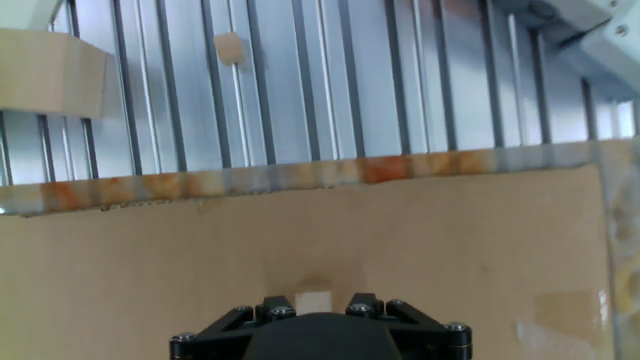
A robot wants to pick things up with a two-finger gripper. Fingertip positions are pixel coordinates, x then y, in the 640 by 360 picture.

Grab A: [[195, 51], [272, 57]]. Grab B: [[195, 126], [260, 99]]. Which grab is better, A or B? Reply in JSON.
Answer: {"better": "A", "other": "misses"}

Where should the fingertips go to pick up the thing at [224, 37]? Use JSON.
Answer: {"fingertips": [[209, 58], [257, 47]]}

